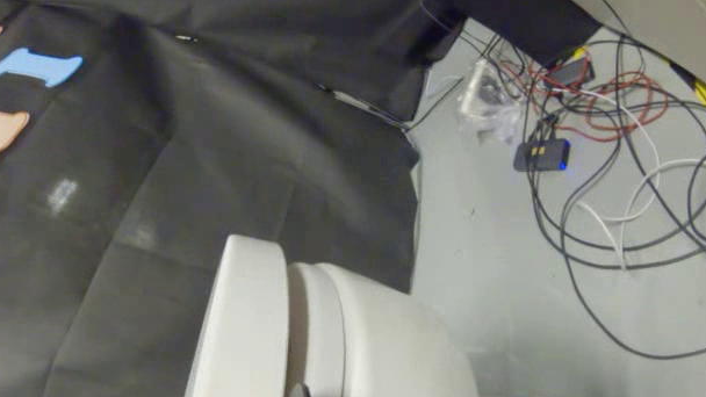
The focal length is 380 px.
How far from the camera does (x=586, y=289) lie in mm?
422

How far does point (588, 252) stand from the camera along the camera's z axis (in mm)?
446

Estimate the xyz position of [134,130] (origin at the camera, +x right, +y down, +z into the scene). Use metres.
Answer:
(-0.519, -0.221, 0.819)

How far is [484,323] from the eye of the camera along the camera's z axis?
58.9cm

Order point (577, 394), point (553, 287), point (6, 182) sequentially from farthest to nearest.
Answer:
point (6, 182), point (553, 287), point (577, 394)

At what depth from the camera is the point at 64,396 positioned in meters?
0.46

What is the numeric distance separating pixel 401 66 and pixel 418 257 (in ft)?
2.29

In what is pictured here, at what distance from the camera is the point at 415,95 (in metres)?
1.19

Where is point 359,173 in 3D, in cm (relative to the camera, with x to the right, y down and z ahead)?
(1.8, -7.7, 100.8)

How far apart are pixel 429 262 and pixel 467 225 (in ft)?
0.52

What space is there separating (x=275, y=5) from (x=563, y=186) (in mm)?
871

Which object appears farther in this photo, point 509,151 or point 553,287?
point 509,151

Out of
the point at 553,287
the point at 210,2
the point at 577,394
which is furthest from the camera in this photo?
the point at 210,2

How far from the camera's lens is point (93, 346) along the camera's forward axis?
1.777 ft

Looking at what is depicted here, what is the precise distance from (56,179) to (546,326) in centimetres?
97.5

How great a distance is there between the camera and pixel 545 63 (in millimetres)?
606

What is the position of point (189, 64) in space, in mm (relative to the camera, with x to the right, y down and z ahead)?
(-432, -465, 960)

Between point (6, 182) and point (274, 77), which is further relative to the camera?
point (274, 77)

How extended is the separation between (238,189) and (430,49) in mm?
813

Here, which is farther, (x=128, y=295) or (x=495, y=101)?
(x=495, y=101)

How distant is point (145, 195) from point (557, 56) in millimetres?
900

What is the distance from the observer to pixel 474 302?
64.3cm

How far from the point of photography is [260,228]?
857mm
